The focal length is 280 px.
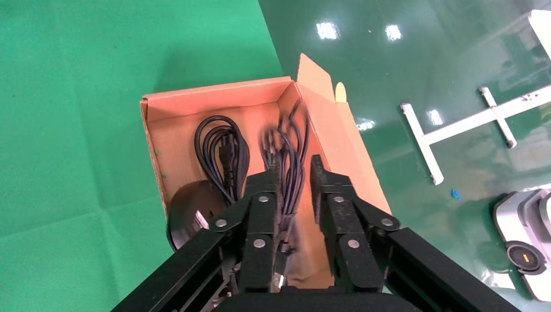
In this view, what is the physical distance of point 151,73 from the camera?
1.082ft

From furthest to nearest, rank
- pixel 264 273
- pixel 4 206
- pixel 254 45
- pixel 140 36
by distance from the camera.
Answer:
pixel 254 45, pixel 140 36, pixel 4 206, pixel 264 273

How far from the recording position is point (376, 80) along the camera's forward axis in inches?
48.30

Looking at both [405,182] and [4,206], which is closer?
[4,206]

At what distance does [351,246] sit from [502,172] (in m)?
1.771

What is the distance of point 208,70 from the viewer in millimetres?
363

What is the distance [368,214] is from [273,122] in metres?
0.276

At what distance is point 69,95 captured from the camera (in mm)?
284

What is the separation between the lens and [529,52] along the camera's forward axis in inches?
73.47

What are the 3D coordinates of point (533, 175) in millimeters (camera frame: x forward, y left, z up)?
(1548, -1411, -88)

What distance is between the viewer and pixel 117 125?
296 millimetres

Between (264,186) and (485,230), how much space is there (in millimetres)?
1495

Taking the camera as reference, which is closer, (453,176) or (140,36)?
(140,36)

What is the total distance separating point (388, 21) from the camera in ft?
4.575

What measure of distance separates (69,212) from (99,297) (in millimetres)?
81

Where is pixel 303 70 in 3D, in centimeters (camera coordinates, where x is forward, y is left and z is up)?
(35.5, -3.3, 11.1)

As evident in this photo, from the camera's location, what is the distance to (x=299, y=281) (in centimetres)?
33.1

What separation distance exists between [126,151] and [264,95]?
166 millimetres

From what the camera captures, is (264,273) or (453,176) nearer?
(264,273)

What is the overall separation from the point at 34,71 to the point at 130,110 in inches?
3.61

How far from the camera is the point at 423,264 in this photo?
0.080 m

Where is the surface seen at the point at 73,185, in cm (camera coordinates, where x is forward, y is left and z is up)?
(26.3, 19.0, -2.5)

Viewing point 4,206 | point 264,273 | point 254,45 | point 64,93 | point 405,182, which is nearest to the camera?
point 264,273
